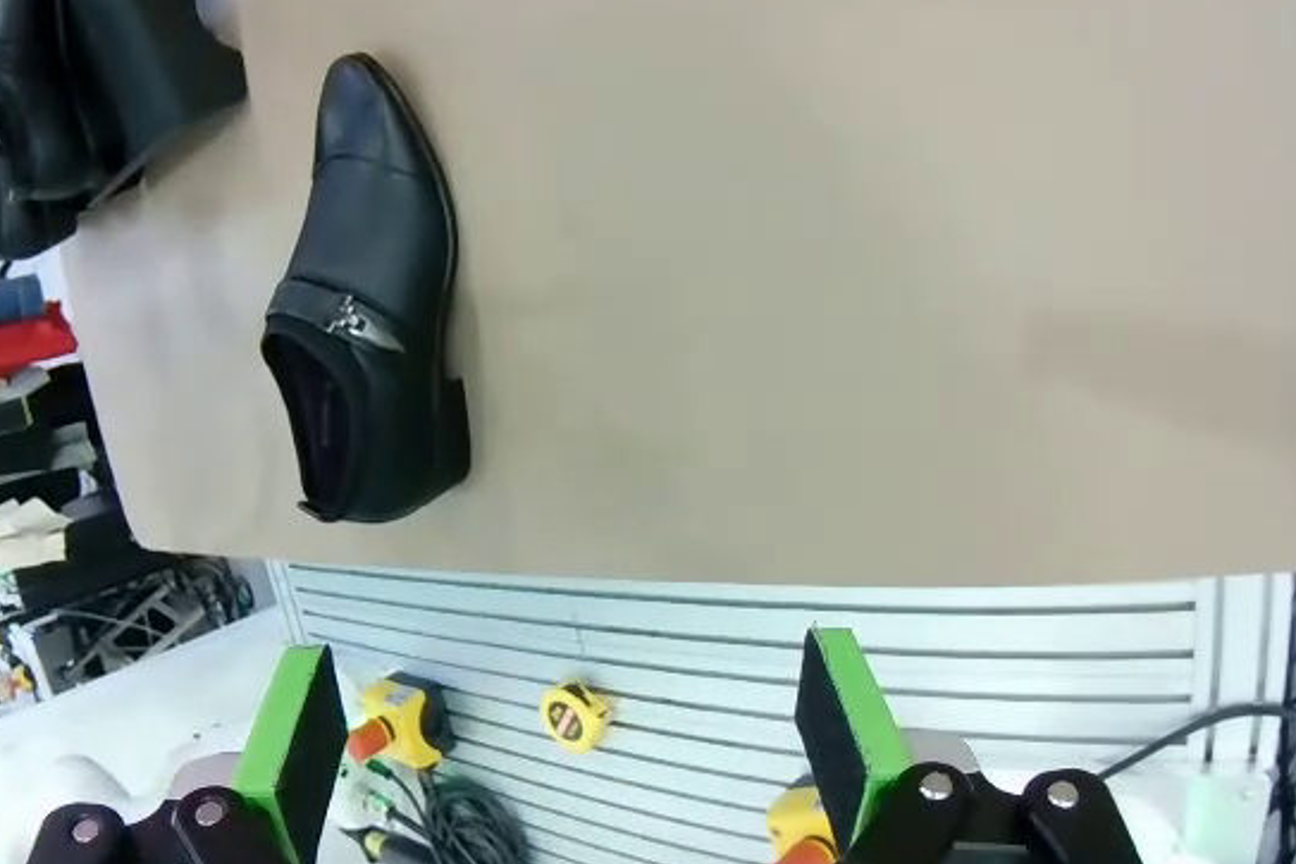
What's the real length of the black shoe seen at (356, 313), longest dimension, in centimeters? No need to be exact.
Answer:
27 centimeters
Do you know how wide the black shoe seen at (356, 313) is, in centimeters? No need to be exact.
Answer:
10 centimeters
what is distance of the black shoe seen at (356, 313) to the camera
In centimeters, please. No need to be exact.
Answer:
46 centimeters
